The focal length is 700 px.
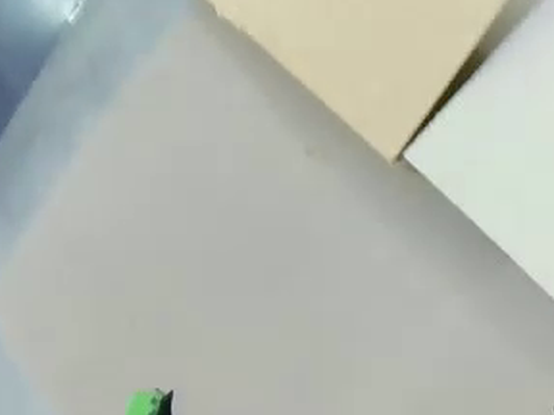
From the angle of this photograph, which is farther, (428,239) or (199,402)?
(199,402)

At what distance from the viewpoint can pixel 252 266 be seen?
0.471 meters

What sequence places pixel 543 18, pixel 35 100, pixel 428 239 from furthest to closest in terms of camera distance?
1. pixel 35 100
2. pixel 428 239
3. pixel 543 18

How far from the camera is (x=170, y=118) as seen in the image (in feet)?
1.702

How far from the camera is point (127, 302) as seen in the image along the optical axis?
0.524 meters

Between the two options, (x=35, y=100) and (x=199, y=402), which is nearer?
(x=199, y=402)

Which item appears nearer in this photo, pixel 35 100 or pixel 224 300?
pixel 224 300

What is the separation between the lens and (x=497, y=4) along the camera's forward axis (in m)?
0.282

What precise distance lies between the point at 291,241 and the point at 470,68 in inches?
7.07

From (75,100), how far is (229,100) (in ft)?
4.232

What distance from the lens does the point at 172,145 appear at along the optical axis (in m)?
0.515

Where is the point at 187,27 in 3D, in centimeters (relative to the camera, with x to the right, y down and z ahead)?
(-6.9, -13.8, 52.1)

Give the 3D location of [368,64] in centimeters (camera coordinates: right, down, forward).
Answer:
(4.3, -6.8, 32.3)

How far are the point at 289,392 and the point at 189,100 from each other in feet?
0.730

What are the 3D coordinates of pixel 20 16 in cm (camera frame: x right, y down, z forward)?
(-72.4, -54.2, 183.5)

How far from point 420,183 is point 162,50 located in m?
0.235

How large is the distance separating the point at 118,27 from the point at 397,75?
4.702 ft

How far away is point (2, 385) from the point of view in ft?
5.789

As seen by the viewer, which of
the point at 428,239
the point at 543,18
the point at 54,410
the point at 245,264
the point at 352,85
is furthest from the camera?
the point at 54,410

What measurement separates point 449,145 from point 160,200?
0.270m

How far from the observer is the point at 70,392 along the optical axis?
54.8 centimetres

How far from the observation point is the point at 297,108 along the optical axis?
465mm

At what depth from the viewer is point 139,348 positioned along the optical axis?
1.689 feet
